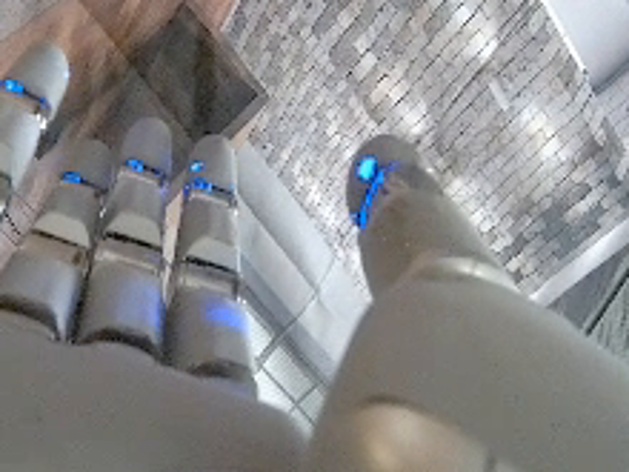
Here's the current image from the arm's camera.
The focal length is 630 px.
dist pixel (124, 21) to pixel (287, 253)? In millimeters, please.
265 mm
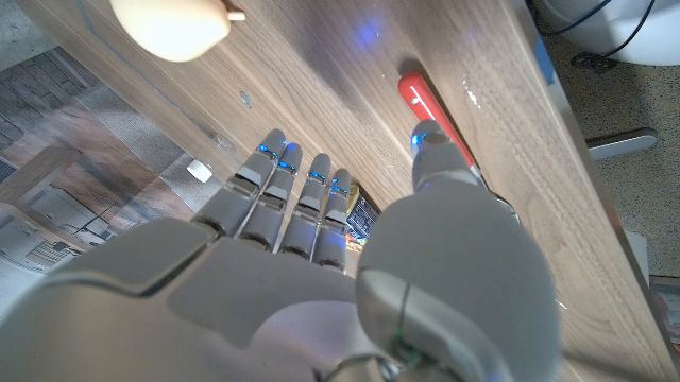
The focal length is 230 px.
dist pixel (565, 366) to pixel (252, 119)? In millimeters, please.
624 mm
